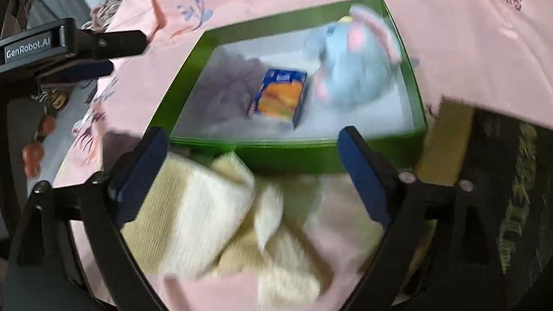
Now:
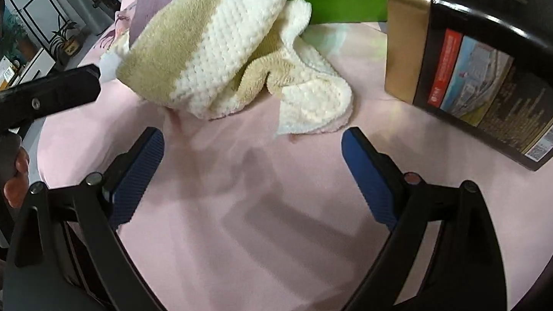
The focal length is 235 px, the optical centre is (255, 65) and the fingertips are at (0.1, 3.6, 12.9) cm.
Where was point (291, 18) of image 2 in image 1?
[263, 211]
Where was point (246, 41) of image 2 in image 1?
[219, 237]
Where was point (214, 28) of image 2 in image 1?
[184, 220]
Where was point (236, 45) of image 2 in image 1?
[210, 241]
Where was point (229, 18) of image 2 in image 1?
[197, 211]
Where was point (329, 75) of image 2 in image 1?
[301, 270]
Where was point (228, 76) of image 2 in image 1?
[208, 261]
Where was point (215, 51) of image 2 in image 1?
[190, 244]
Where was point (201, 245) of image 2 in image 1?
out of view
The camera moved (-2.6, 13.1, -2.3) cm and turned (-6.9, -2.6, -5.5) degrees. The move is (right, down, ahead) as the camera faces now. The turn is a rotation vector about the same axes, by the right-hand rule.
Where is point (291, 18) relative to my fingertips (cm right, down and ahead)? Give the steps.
Same point in image 1: (263, 211)
Lens distortion: too large to triangulate
Depth ≈ 18.6 cm
Right of the camera = (x − centre x) × depth / focal length = (291 − 255) × 18.6 / 235 = 2.8 cm
Down from the camera = (y − centre y) × depth / focal length = (18 − 65) × 18.6 / 235 = -3.7 cm
Offset = (right, down, depth) − fingertips = (2.8, -3.7, 18.6) − (0.1, 3.6, 12.9) = (2.7, -7.3, 5.7) cm
Is that point where the fingertips would close? no
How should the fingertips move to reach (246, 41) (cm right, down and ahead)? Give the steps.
Same point in image 1: (219, 237)
Lens distortion: too large to triangulate
Depth ≈ 18.3 cm
Right of the camera = (x − centre x) × depth / focal length = (246 − 255) × 18.3 / 235 = -0.7 cm
Down from the camera = (y − centre y) × depth / focal length = (41 − 65) × 18.3 / 235 = -1.9 cm
Offset = (right, down, depth) − fingertips = (-0.7, -1.9, 18.3) − (0.1, 3.6, 12.9) = (-0.8, -5.5, 5.4) cm
Is that point where the fingertips would close? no
